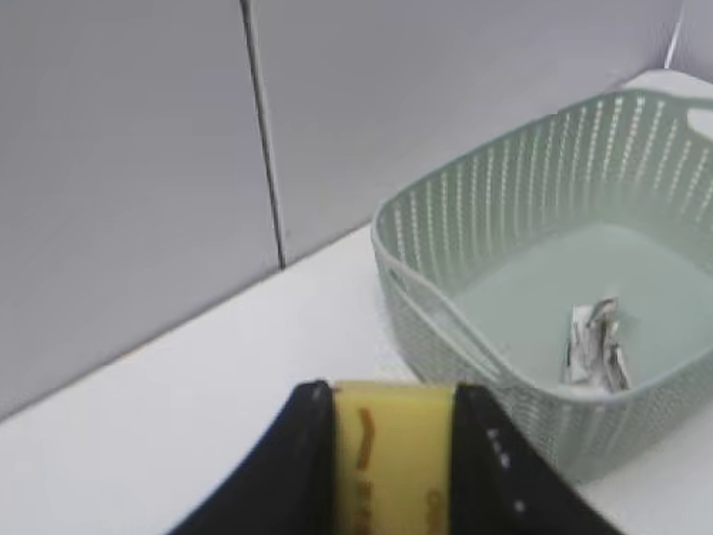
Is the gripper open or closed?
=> The gripper is closed around a yellow object.
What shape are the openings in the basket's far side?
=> They are narrow, elongated slots.
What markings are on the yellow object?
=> It has brownish-orange marks on it.
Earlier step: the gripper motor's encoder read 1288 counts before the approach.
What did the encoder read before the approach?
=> It read 1288 counts.
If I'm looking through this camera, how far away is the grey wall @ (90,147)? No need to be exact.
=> Approximately 30 centimetres
